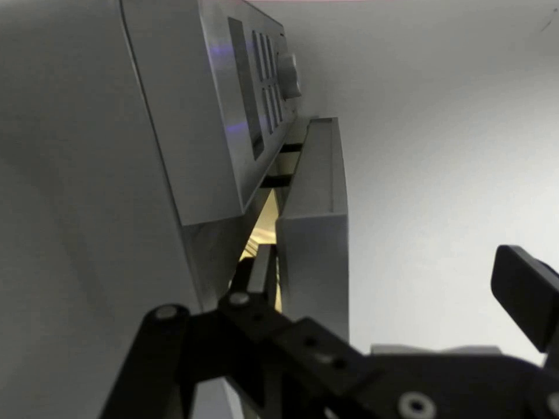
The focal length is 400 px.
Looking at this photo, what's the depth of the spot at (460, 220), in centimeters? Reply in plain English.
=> From the lens, the spot at (460, 220) is about 39.5 cm away.
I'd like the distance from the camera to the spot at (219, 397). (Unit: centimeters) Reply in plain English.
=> Looking through the camera, the spot at (219, 397) is about 18.3 cm away.
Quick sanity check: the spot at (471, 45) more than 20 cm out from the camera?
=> Yes
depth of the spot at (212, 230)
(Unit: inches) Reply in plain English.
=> The spot at (212, 230) lies at roughly 6.9 in from the camera.
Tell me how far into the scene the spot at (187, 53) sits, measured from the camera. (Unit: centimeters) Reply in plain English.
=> The spot at (187, 53) sits 12.4 cm from the camera.
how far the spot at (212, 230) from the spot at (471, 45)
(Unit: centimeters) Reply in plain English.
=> The spot at (212, 230) and the spot at (471, 45) are 29.7 cm apart.
